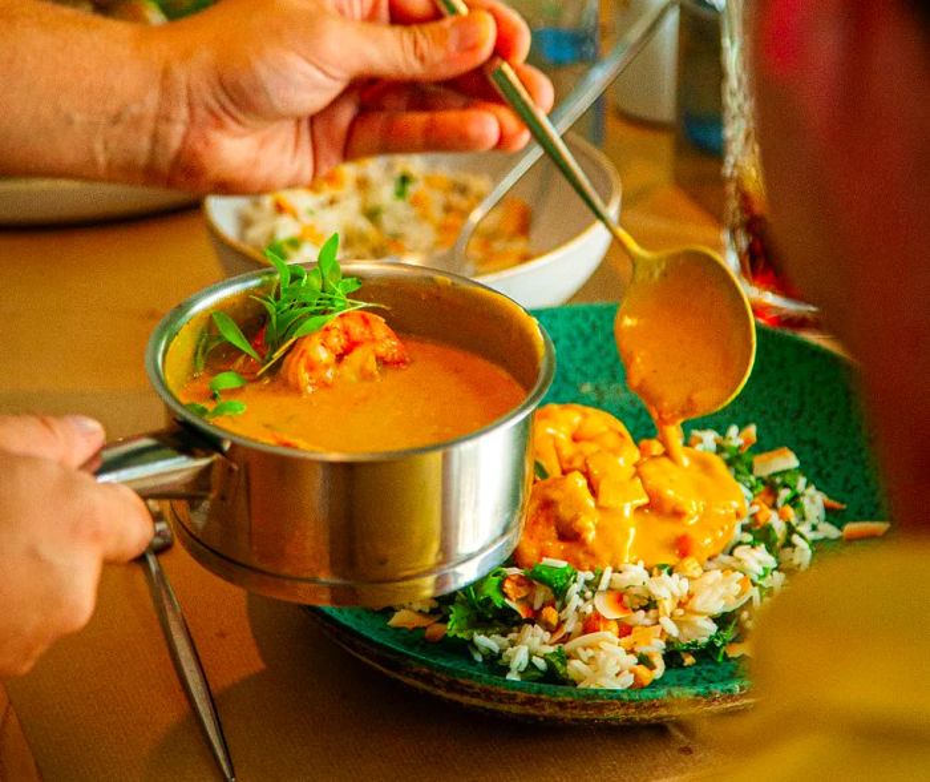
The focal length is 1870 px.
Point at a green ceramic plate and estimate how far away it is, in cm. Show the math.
Position in the image: (595, 377)
Edges: (444, 696), (838, 357)
Size in pixels = sqrt((838 - 444)**2 + (696 - 357)**2) = 520 px
Physical size ~ 20.4 cm
Depth = focal length * physical size / size in pixels = 1870 * 20.4 / 520 = 73.4 cm
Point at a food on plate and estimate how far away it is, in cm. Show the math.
Position in the image: (625, 580)
Edges: (397, 624), (816, 488)
Size in pixels = sqrt((816 - 397)**2 + (624 - 488)**2) = 441 px
Physical size ~ 15.2 cm
Depth = focal length * physical size / size in pixels = 1870 * 15.2 / 441 = 64.5 cm
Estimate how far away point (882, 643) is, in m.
0.43
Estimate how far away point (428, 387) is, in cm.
63.6
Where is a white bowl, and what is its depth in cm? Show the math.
Position in the image: (550, 226)
Edges: (211, 230), (618, 214)
Size in pixels = sqrt((618 - 211)**2 + (230 - 214)**2) = 407 px
Physical size ~ 19.5 cm
Depth = focal length * physical size / size in pixels = 1870 * 19.5 / 407 = 89.6 cm
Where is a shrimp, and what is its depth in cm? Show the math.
Position in the image: (578, 486)
Edges: (563, 559), (594, 408)
Size in pixels = sqrt((594 - 563)**2 + (559 - 408)**2) = 154 px
Physical size ~ 5.5 cm
Depth = focal length * physical size / size in pixels = 1870 * 5.5 / 154 = 66.8 cm
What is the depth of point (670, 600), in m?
0.63
